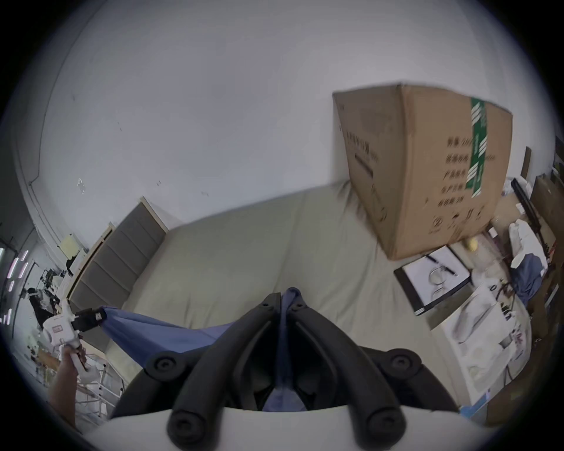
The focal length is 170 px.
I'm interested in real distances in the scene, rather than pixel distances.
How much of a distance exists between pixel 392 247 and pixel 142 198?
1.636 metres

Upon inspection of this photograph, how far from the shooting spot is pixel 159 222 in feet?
3.900

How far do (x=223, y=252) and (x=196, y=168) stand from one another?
568mm

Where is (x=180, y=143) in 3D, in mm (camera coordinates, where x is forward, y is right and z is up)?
(815, -615, 502)

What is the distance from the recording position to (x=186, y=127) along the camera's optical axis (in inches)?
29.75

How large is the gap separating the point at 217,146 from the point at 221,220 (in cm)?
45.6

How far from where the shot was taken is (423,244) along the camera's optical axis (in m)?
0.402

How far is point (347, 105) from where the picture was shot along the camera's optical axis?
51.6 cm

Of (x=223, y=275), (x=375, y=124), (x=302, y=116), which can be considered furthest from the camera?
(x=302, y=116)

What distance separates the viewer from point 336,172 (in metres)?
0.909

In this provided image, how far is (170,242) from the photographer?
106.8cm

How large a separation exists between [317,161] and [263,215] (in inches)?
16.89

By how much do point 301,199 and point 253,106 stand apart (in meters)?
0.563

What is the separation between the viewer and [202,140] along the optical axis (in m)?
0.812

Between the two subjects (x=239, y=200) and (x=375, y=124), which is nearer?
(x=375, y=124)

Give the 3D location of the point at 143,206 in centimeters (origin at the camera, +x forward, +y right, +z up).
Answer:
(104.9, -112.6, 15.9)

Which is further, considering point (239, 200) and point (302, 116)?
point (239, 200)

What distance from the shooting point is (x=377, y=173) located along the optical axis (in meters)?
0.452

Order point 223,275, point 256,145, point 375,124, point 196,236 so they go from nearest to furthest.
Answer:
point 375,124
point 223,275
point 256,145
point 196,236

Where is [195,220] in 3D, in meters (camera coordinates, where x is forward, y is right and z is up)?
(1.180, -0.667, 0.040)

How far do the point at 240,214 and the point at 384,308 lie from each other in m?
0.881

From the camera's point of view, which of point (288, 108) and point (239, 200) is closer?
point (288, 108)

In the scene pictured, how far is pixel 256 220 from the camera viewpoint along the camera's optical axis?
35.03 inches
